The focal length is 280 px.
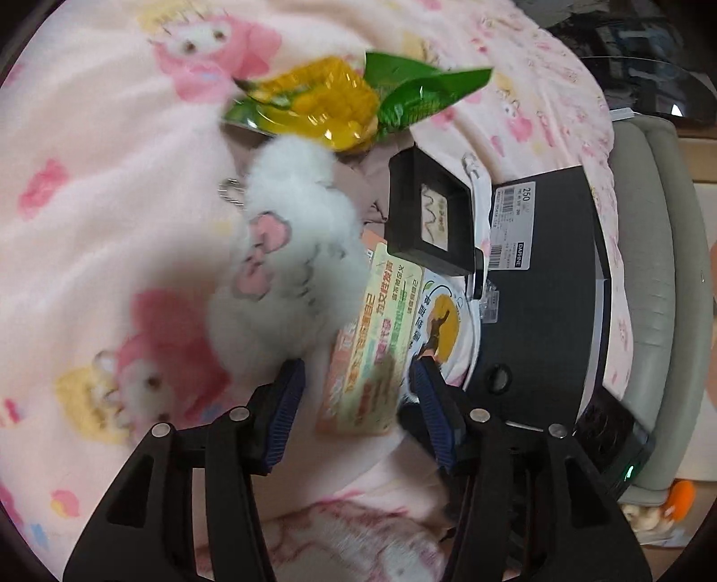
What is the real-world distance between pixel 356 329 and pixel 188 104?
14.5cm

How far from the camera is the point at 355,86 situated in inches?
4.00

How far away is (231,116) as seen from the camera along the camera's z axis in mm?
93

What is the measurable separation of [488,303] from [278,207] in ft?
0.643

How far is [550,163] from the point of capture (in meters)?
0.319

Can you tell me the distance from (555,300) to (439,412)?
0.530 ft

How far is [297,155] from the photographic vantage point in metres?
0.102

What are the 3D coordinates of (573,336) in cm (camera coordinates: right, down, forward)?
(16.1, 3.2, 15.7)

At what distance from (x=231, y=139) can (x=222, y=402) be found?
120 mm

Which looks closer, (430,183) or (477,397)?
(430,183)

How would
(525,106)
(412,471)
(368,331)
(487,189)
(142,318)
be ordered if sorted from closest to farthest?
(142,318) < (368,331) < (412,471) < (487,189) < (525,106)

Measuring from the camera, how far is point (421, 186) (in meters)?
0.151

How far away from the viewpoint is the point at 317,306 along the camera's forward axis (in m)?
0.118

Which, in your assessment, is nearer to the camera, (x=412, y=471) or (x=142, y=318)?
(x=142, y=318)

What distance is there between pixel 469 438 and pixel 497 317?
168 millimetres

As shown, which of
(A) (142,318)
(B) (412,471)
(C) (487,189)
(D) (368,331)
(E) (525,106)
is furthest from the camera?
(E) (525,106)

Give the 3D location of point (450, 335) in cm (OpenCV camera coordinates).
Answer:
(6.8, 3.0, 19.0)

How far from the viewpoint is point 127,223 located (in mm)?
81

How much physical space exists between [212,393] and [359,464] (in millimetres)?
100

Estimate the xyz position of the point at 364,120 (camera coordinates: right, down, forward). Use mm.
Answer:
(4, -80, 109)

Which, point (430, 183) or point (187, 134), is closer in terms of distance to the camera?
point (187, 134)

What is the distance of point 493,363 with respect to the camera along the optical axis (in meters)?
0.207

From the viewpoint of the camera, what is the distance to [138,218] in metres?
0.084
